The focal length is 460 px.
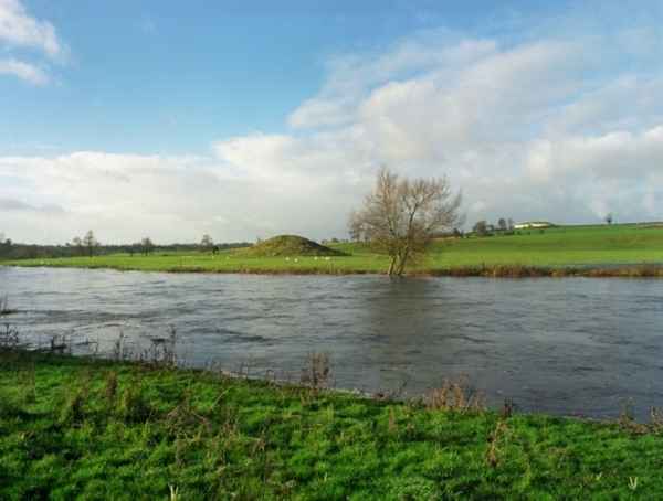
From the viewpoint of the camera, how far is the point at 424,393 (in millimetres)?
11797

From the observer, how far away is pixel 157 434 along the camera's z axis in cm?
774

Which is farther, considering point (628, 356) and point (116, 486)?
point (628, 356)

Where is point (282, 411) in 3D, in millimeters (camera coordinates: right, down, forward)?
(-987, 3227, 9242)

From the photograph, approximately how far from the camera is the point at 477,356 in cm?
1609

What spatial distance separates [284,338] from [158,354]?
18.8ft

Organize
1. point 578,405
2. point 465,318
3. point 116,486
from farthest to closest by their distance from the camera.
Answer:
point 465,318 → point 578,405 → point 116,486

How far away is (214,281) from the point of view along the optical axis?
53.7 metres

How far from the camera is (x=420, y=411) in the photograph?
9.41 meters

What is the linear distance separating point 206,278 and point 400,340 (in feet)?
145

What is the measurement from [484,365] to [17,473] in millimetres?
12658

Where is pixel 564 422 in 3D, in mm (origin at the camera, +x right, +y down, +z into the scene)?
(4601, 3399, 9109)

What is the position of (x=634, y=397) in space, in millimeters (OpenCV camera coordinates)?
(7662, 3726, 11633)

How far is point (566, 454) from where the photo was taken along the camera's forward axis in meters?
7.27

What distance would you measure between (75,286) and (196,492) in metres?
50.7

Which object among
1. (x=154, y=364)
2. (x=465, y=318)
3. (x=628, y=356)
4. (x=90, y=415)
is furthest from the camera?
(x=465, y=318)

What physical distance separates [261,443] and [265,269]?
6009cm

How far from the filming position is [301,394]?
10.4 m

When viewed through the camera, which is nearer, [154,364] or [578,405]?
[578,405]

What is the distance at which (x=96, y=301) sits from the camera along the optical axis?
1363 inches

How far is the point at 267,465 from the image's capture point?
652cm

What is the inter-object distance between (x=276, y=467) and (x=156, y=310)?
2540 cm
